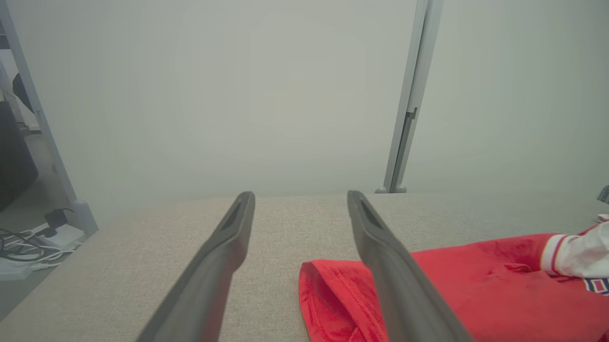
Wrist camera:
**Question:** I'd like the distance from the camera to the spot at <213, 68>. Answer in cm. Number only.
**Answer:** 58.6

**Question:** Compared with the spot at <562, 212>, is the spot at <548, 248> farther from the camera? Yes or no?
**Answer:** No.

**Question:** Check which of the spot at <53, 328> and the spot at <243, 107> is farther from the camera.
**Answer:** spot at <243, 107>

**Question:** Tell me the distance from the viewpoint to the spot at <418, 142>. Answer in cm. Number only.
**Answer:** 75.7

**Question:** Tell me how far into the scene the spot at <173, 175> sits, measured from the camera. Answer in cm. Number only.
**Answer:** 69.2

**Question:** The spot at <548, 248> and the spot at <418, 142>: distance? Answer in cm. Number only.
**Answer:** 54.8

